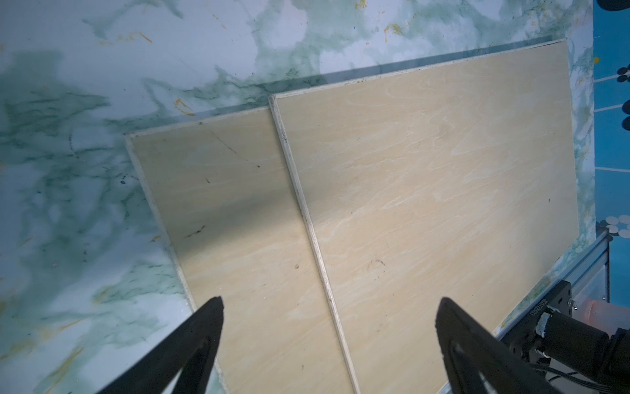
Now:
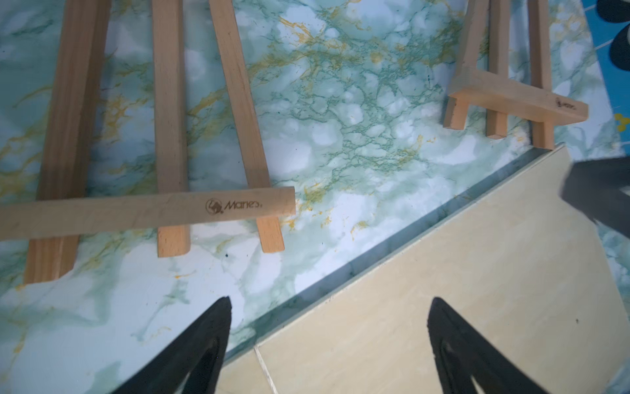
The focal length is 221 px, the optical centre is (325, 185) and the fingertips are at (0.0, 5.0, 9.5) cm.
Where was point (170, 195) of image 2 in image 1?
out of view
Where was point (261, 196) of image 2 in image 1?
out of view
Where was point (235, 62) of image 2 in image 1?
out of view
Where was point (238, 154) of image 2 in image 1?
out of view
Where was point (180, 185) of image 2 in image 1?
out of view
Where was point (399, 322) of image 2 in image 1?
[424, 137]
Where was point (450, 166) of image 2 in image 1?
[479, 15]
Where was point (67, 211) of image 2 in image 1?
out of view
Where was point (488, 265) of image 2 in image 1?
[499, 120]
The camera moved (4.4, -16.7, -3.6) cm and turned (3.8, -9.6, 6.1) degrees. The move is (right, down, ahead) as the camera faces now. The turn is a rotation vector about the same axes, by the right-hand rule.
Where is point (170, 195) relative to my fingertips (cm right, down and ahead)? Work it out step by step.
Match in image 1: out of view, so can't triangulate
Estimated depth ≈ 14.8 cm
Right of the camera = (x - centre x) * depth / focal length = (170 - 325) * 14.8 / 221 = -10.4 cm
Down from the camera = (y - centre y) * depth / focal length = (195 - 185) * 14.8 / 221 = 0.7 cm
Offset = (right, down, depth) - fingertips = (-10.4, 0.7, 14.8) - (0.0, 5.0, 9.5) = (-10.4, -4.3, 5.3) cm
Between the fingers? no
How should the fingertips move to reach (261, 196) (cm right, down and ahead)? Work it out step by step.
Match in image 1: out of view, so can't triangulate
Estimated depth ≈ 16.3 cm
Right of the camera = (x - centre x) * depth / focal length = (261 - 325) * 16.3 / 221 = -4.7 cm
Down from the camera = (y - centre y) * depth / focal length = (196 - 185) * 16.3 / 221 = 0.8 cm
Offset = (right, down, depth) - fingertips = (-4.7, 0.8, 16.3) - (0.0, 5.0, 9.5) = (-4.7, -4.2, 6.8) cm
Between the fingers? no
